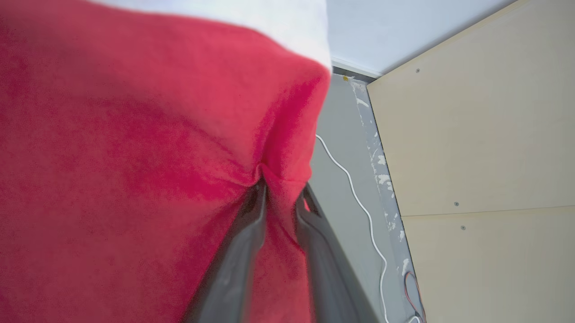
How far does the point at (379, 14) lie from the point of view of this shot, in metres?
0.540m.
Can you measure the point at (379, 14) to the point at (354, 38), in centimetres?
8.0cm.
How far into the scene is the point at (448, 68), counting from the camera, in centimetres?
65.4cm.
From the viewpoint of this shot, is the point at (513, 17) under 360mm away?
No.
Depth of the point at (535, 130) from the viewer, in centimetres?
51.7cm.
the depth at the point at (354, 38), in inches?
23.7in.
